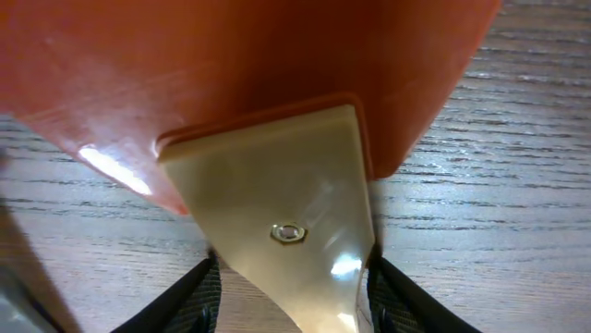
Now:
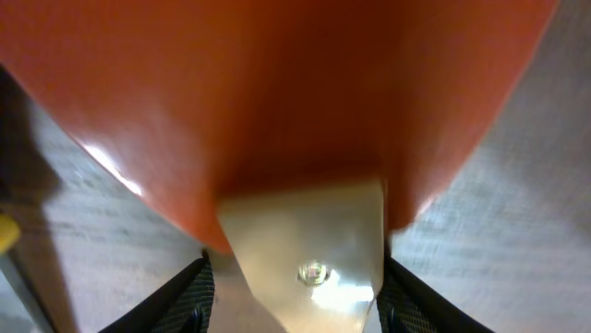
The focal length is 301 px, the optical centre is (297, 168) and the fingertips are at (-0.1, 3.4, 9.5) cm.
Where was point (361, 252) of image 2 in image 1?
[341, 203]
